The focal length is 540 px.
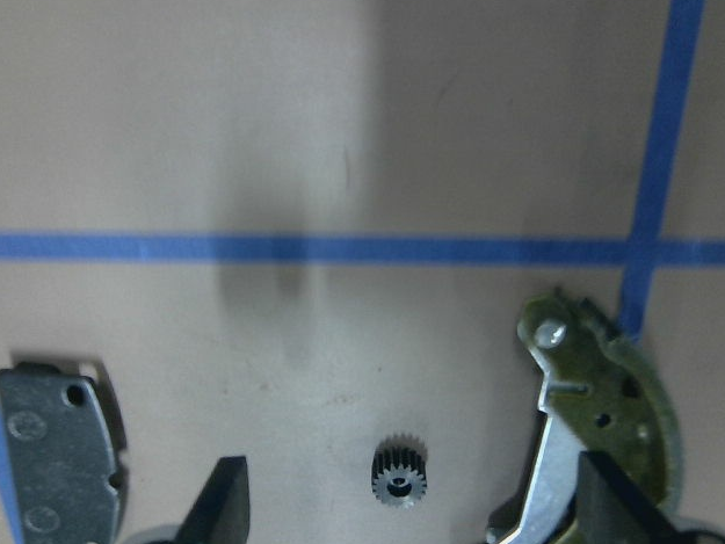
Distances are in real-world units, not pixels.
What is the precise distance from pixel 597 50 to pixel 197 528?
0.164 m

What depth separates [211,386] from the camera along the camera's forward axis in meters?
0.200

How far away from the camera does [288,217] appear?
17.7 cm

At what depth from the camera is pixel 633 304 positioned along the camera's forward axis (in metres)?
0.185

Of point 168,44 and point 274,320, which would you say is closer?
point 168,44

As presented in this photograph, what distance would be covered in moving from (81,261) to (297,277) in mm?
73

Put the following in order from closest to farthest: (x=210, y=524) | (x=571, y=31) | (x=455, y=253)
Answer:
(x=210, y=524) < (x=571, y=31) < (x=455, y=253)

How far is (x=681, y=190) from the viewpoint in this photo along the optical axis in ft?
0.560

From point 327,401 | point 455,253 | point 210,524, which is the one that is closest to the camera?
point 210,524

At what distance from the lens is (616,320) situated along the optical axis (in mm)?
187

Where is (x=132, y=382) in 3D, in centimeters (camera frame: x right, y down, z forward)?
(-8.5, 4.1, 20.0)

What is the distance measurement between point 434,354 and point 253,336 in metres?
0.065

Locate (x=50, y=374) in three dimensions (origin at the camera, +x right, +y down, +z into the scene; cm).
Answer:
(-11.1, 3.6, 19.2)

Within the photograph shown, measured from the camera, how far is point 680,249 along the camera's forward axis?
0.178 m

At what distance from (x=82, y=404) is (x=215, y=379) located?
0.047m

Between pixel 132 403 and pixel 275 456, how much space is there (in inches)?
2.27

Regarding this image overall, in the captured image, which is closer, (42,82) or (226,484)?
(226,484)

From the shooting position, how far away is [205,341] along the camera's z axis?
193mm

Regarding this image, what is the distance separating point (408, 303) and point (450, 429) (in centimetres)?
5.5

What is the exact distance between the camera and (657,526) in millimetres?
110

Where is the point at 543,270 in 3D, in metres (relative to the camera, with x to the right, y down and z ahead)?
(0.061, 0.000, 0.181)

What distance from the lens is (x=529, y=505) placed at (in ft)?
0.677

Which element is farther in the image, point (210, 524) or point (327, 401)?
point (327, 401)
